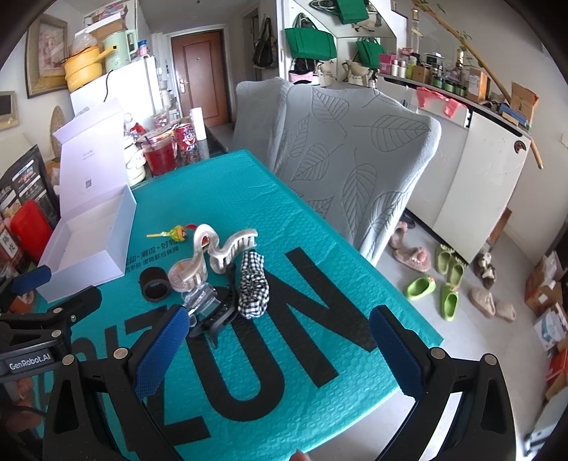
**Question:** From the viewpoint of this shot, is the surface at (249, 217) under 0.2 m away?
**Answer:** No.

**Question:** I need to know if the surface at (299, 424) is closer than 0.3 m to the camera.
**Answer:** Yes.

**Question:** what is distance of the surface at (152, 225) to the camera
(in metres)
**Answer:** 0.369 m.

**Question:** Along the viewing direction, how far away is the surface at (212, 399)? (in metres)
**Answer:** 0.169 m.

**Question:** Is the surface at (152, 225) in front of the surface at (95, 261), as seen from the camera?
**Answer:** No.

